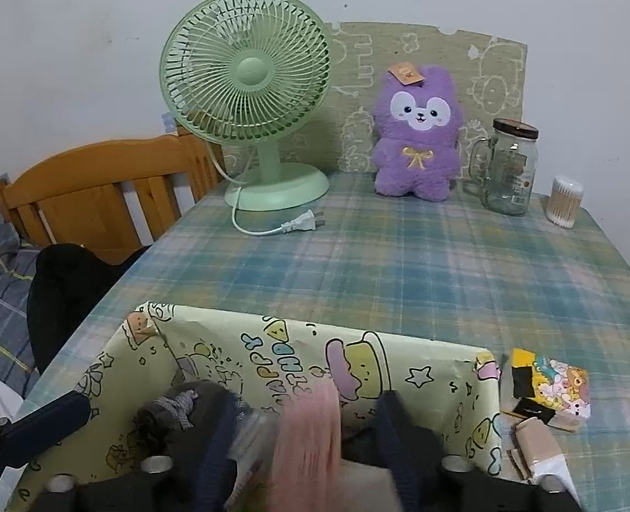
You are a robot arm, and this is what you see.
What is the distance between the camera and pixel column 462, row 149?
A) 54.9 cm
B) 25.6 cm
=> A
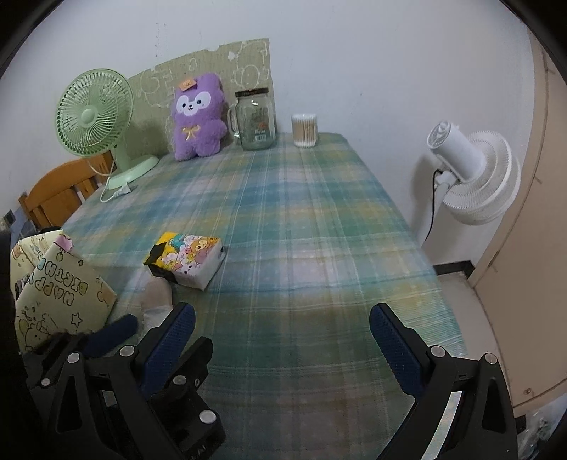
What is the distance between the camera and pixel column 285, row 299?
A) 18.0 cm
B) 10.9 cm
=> A
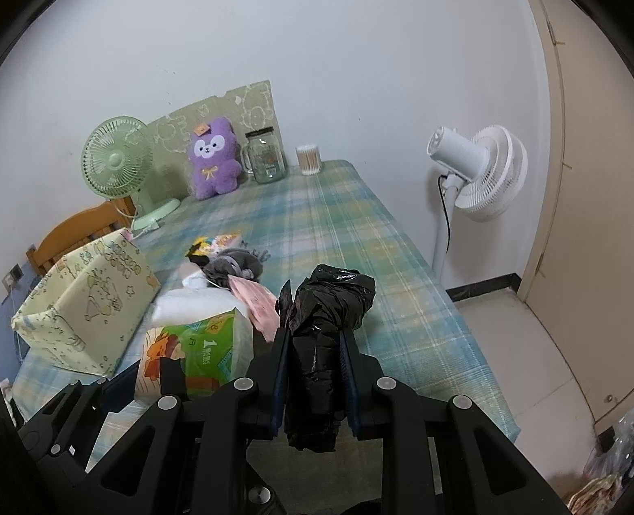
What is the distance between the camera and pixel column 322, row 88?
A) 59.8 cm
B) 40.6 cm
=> A
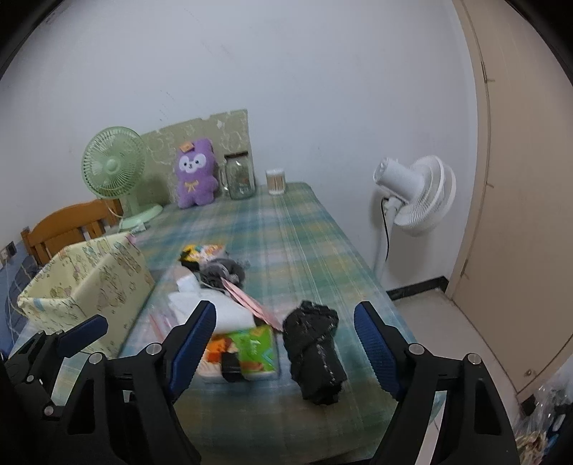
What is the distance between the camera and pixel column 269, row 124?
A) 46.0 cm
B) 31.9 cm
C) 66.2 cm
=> C
